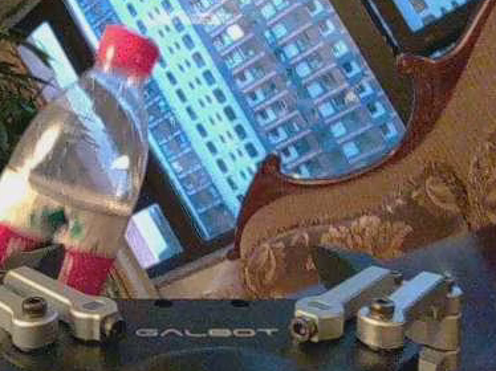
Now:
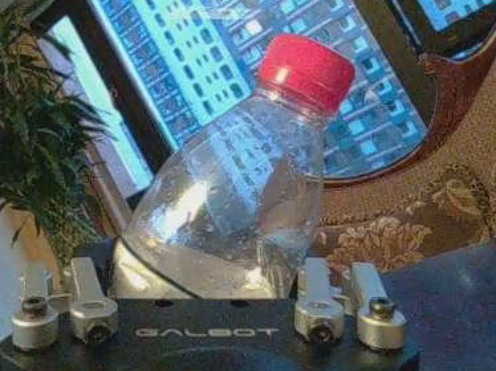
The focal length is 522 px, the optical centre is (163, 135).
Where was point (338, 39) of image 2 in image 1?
[318, 43]
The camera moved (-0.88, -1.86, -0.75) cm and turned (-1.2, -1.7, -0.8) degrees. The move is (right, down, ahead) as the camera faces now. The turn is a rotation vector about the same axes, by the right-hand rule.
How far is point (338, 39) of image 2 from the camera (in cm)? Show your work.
Match in image 1: (318, 43)
Lens distortion: small
Without the rotation = (318, 43) rotated by (1.2, 1.7, 0.8) degrees = (337, 33)
Parallax in y = 33 - 39 = -6 px, too small to triangulate
Depth ≈ 174.3 cm
